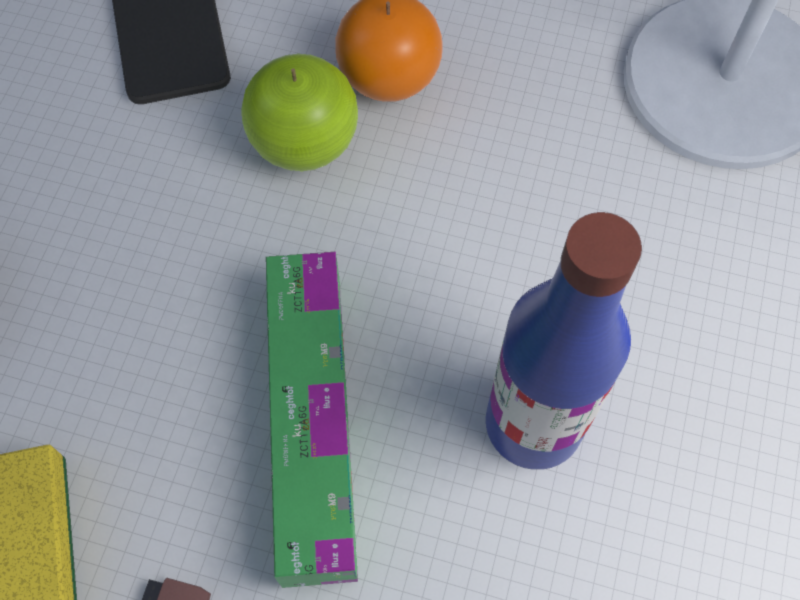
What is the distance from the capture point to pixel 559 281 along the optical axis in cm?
41.7

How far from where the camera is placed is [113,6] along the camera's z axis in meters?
0.731

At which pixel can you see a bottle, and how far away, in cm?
(564,346), 44.5 cm

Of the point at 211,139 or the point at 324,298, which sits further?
the point at 211,139

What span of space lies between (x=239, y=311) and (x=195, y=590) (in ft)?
0.575

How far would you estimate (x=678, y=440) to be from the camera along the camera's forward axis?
60.0 cm

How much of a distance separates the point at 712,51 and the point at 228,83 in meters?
0.345

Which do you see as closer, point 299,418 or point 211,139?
point 299,418

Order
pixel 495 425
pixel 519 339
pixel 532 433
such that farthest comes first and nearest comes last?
1. pixel 495 425
2. pixel 532 433
3. pixel 519 339

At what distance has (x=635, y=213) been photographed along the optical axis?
66.5cm

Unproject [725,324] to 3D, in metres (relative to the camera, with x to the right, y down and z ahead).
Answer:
(0.207, 0.016, 0.631)

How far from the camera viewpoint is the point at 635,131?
692 mm

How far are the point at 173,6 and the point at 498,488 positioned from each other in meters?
0.422

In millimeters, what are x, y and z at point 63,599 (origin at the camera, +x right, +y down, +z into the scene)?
(-182, 162, 537)

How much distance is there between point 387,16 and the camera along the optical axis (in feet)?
2.131

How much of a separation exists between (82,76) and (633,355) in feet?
1.419

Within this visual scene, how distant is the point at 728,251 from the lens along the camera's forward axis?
0.653 metres

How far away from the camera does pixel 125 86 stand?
0.701 meters
